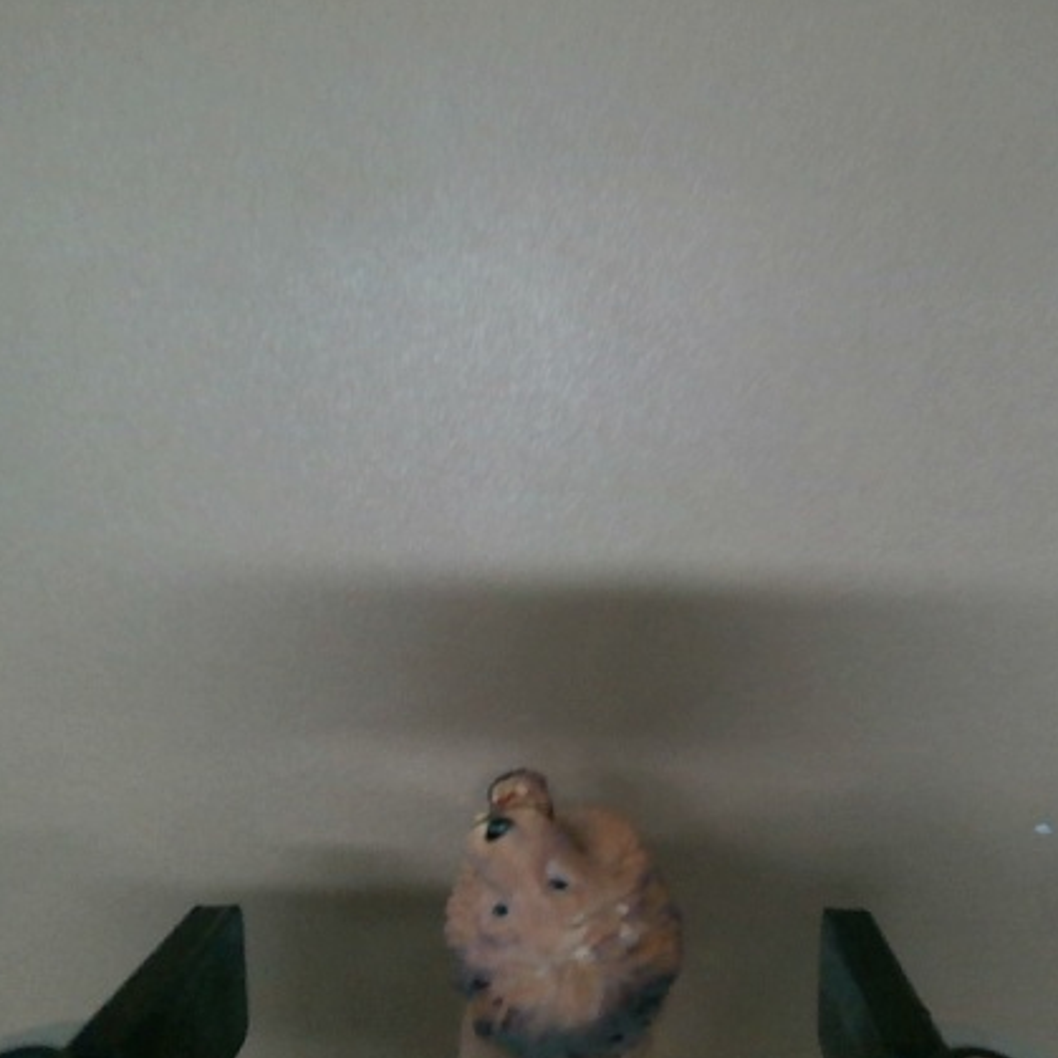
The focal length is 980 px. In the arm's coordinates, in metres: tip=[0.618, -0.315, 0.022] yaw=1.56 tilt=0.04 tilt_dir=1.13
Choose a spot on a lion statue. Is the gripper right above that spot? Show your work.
Lion statue: pixel (551, 955)
Where the gripper would land: (534, 931)
Offset right in the picture ≈ 0.004 m
Offset up in the picture ≈ 0.015 m (as if seen from straight overhead; perspective puts the point's pixel below the landing spot)
Picture right, in the arm's axes = (cos(yaw), sin(yaw)) = (cos(1.56), sin(1.56)) = (0.011, 1.000)
Picture up, in the arm's axes = (-sin(yaw), cos(yaw)) = (-1.000, 0.011)
Move = offset right × picture right + offset up × picture up = 0.004 × (0.011, 1.000) + 0.015 × (-1.000, 0.011) = (-0.015, 0.004) m
New position = tip + move = (0.618, -0.315) + (-0.015, 0.004) = (0.603, -0.311) m
Distance to move = √((-0.015)² + 0.004²) = 0.016 m
Lined up (within 0.02 m)? 0.016 < 0.02, so yes
